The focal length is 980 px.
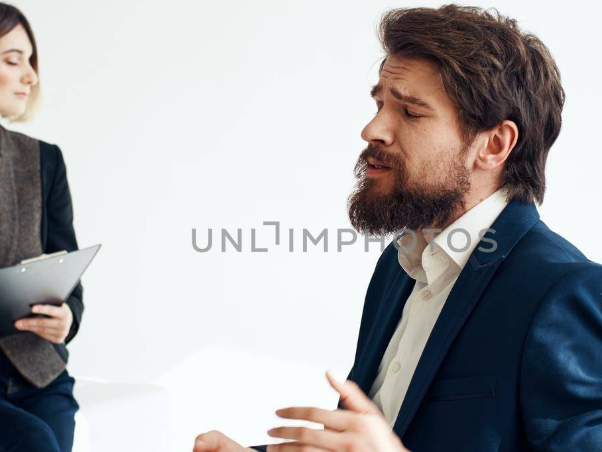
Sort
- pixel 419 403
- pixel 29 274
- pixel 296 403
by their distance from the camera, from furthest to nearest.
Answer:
pixel 296 403 → pixel 29 274 → pixel 419 403

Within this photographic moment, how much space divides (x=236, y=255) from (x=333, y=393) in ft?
2.51

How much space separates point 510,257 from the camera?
1449 mm

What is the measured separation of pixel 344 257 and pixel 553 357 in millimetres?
2971

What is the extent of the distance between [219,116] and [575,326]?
312cm

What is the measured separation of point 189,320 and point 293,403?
608 mm

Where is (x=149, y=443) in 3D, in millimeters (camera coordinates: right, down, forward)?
(-438, 629, 2852)

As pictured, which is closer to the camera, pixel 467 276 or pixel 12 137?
pixel 467 276

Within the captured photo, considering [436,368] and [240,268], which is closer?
[436,368]

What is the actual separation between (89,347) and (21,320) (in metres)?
2.23

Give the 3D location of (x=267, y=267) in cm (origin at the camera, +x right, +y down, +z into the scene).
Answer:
(-15, 18, 434)

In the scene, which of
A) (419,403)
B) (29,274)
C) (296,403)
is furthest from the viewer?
(296,403)

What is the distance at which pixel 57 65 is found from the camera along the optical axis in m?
4.43

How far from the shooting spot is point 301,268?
429 centimetres

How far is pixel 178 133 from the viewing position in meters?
4.34

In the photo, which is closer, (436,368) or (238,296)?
(436,368)

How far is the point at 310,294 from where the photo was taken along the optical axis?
426 centimetres

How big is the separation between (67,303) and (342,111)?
6.12 ft

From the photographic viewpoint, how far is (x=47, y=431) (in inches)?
88.6

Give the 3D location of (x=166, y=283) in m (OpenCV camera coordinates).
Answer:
(-0.60, 0.26, 4.44)

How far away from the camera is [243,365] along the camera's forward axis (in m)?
4.36

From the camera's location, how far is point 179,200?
438 cm

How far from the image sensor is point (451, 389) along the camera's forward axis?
1380 millimetres
